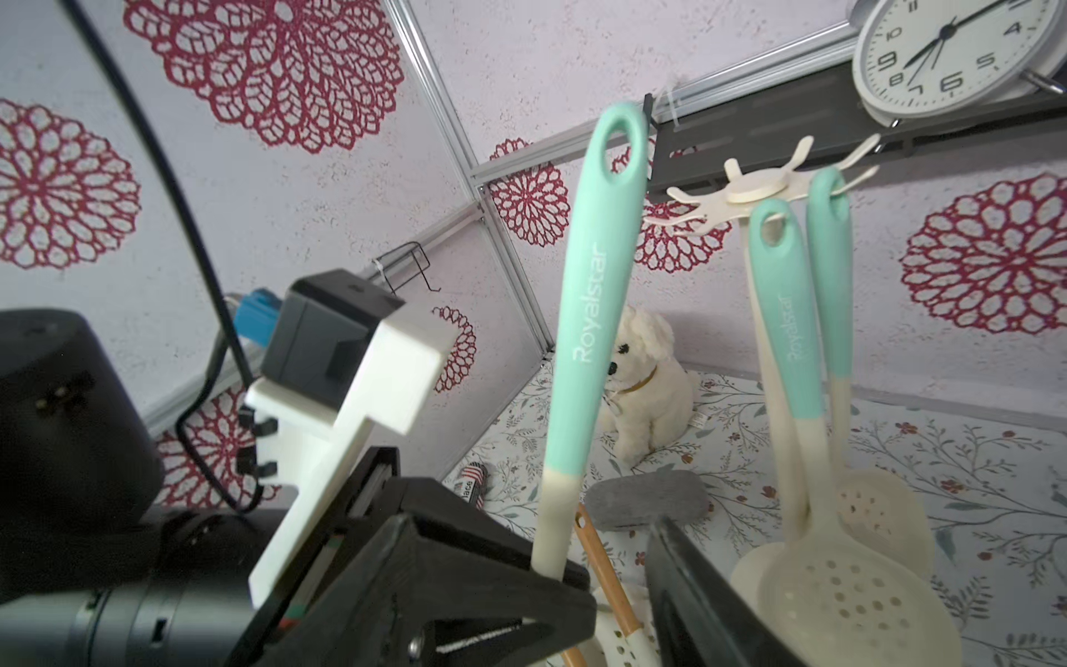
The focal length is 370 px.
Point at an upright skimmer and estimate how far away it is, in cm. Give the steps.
Position in the image: (601, 299)
Opposite edges: (558, 333), (614, 344)
Size in pixels = √((614 − 558)² + (344 − 333)²) = 57 px
Real size ≈ 1.6 cm
Distance = focal length × real size / size in pixels = 370 × 1.6 / 57 = 10.4 cm
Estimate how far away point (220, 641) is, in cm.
11.4
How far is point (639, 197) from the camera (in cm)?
9.1
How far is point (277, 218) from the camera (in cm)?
58.1
